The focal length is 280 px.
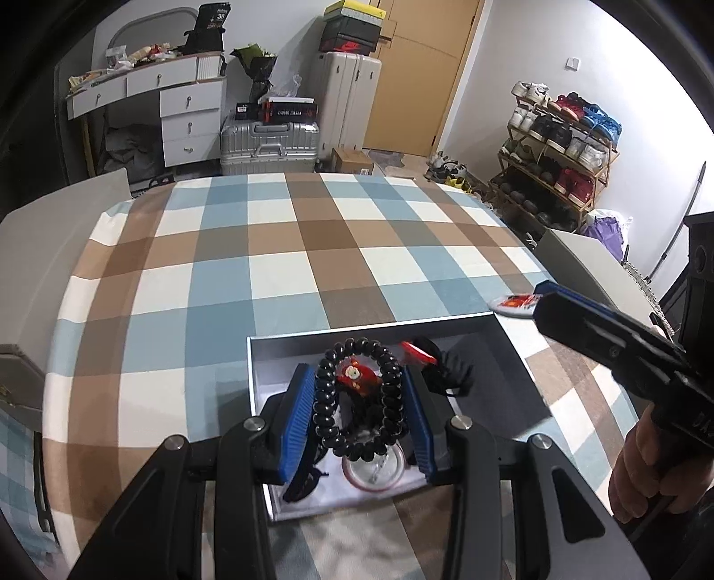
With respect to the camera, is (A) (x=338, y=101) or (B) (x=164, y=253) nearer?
(B) (x=164, y=253)

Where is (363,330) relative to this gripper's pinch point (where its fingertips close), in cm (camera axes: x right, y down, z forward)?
(0.4, -2.0, 3.3)

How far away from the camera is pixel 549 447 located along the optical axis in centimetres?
5.8

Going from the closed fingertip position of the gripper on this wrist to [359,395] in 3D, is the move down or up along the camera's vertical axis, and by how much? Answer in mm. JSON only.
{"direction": "down", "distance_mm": 27}

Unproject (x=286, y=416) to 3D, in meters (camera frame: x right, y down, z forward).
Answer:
(-0.023, 0.035, 0.080)

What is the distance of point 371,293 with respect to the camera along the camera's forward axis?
27.4cm

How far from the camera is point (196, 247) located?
268 mm

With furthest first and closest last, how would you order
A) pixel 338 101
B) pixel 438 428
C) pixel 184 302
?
pixel 338 101
pixel 184 302
pixel 438 428

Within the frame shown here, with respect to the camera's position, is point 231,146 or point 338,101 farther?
point 338,101

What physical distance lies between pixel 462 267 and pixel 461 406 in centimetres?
19.8

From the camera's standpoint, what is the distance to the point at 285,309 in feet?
0.783

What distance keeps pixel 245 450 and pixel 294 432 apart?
0.019m

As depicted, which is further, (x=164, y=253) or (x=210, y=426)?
(x=164, y=253)

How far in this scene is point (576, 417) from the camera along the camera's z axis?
0.703 ft

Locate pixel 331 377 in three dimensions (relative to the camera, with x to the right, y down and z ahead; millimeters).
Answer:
(-12, 34, 124)

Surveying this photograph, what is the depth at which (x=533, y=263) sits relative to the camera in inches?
16.03

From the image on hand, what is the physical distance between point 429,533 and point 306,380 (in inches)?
5.79

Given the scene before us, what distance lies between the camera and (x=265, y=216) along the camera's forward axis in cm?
32.9

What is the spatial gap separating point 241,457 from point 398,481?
137 millimetres

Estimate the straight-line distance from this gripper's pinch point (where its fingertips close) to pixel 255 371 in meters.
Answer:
0.066

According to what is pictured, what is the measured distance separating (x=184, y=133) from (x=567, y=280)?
5.475 feet

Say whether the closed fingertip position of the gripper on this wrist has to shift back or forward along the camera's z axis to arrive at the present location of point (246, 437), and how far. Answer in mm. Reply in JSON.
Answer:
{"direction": "back", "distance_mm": 62}

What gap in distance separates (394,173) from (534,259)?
58.76 inches

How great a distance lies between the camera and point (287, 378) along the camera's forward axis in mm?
182

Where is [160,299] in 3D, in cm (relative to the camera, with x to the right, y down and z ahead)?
(-18.8, -0.5, 21.3)

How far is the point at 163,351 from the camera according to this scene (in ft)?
0.599

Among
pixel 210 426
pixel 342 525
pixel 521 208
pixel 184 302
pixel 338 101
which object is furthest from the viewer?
pixel 521 208
